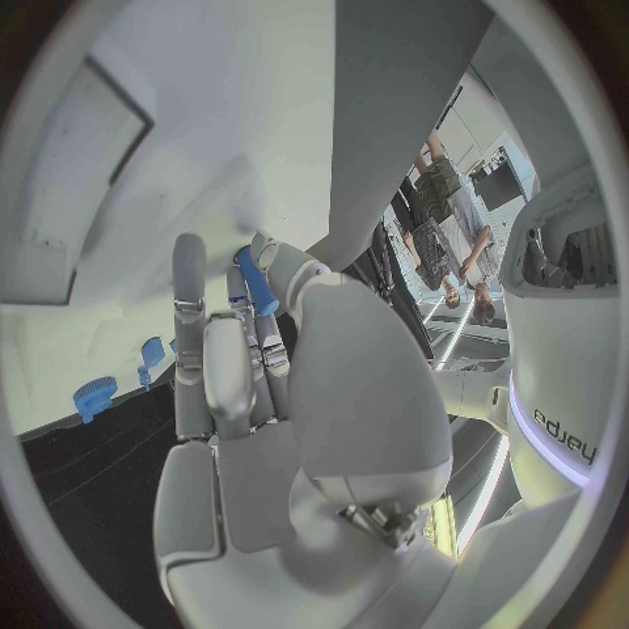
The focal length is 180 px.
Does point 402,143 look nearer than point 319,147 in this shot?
No

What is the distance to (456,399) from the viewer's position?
0.986 feet

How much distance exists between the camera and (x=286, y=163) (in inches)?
3.27

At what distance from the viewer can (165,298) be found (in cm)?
10.4

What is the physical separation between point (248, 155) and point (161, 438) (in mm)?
908

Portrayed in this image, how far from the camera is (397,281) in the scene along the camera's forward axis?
4.412 feet

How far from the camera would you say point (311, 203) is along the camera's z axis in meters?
0.134

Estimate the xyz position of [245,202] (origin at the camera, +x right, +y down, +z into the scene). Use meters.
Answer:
(-0.035, -0.050, 0.089)

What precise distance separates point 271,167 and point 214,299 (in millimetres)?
119

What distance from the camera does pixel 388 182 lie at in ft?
0.613

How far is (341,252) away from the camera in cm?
36.7

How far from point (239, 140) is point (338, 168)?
0.273 feet

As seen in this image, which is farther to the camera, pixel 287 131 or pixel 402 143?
pixel 402 143

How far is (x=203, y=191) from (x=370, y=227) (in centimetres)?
33.8

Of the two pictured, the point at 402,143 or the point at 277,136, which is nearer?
the point at 277,136

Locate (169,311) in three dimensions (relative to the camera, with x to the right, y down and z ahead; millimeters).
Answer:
(-115, -2, 120)

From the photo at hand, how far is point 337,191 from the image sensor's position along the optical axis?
143mm

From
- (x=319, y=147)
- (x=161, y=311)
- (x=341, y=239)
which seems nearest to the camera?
(x=319, y=147)

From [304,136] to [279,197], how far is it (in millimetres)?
37

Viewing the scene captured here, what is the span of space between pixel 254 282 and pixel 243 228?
0.099 ft

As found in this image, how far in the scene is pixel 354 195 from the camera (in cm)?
17.0

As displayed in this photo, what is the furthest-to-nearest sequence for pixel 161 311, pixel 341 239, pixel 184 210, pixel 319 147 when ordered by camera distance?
1. pixel 341 239
2. pixel 161 311
3. pixel 319 147
4. pixel 184 210

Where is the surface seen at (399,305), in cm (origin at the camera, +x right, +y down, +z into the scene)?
(73.6, -5.1, 133.1)
